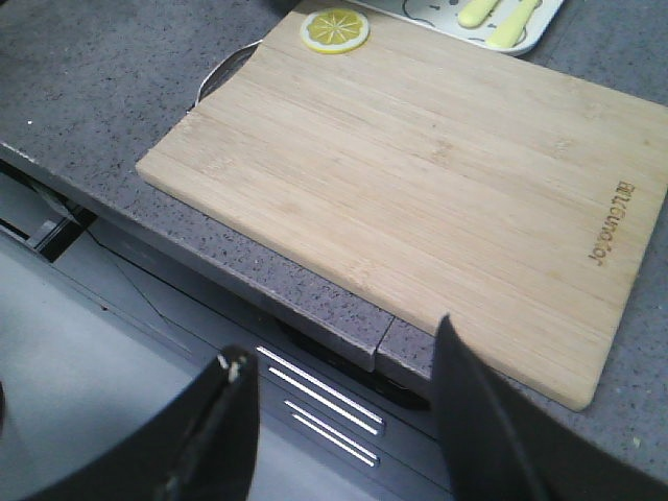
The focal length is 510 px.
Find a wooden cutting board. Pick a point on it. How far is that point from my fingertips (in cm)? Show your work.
Where the fingertips would meet: pixel (344, 379), depth ≈ 11.7 cm
Wooden cutting board: pixel (442, 174), depth ≈ 35.6 cm
Forward = object depth − fingertip depth = 35.6 − 11.7 = 23.9 cm
Right of the fingertips ≈ 7.4 cm
Down from the fingertips ≈ -7.6 cm
Total distance = √(forward² + right² + down²) = √(23.9² + 7.4² + (-7.6)²) = 26.1 cm
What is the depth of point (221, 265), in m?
0.35
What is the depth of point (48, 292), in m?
1.28
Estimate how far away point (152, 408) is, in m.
1.12
